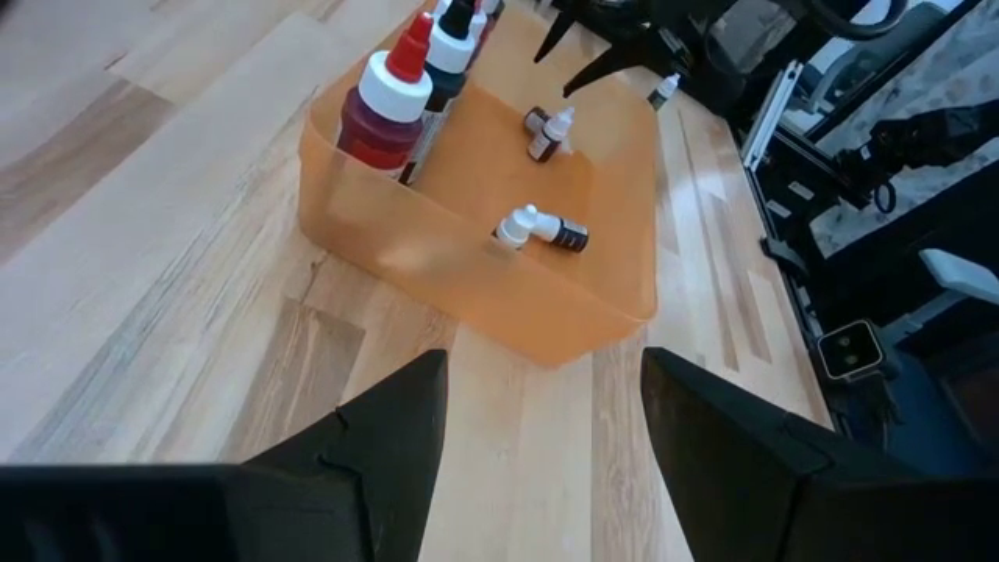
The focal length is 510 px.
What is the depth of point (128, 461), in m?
0.169
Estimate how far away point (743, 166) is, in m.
0.655
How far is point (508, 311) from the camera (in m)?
0.257
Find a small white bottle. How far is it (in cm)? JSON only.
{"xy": [553, 133], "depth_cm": 38.2}
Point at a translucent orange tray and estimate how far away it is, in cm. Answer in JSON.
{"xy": [556, 302], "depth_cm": 24.0}
